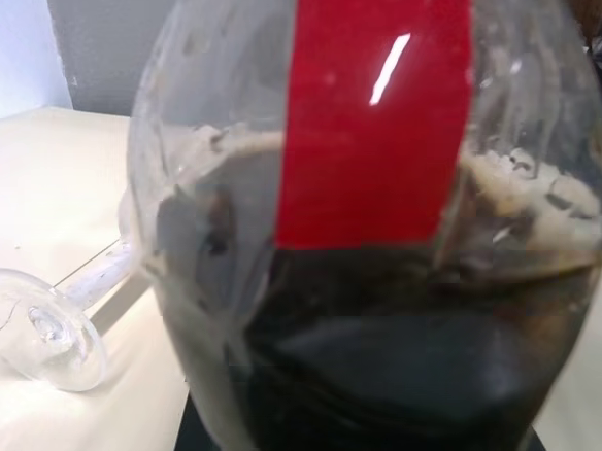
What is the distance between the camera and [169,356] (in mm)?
200

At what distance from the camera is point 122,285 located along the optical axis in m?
0.24

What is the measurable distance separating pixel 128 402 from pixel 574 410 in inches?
8.51

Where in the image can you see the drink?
(398,378)

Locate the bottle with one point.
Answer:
[376,244]

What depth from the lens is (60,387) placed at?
0.641 feet

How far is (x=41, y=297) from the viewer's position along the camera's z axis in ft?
0.58

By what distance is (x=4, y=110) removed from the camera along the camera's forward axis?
0.61 meters

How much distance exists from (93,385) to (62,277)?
0.361ft

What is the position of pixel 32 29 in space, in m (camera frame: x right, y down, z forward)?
(-0.407, -0.299, 0.612)

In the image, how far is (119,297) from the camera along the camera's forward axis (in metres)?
0.24

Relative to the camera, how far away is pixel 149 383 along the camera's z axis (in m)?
0.20

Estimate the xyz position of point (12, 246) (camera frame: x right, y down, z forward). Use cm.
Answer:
(-22.5, 1.7, 31.1)

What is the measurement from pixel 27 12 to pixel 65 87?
0.12m

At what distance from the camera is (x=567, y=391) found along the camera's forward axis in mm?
195

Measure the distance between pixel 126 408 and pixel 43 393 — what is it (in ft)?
0.14

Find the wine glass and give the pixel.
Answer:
(41, 325)
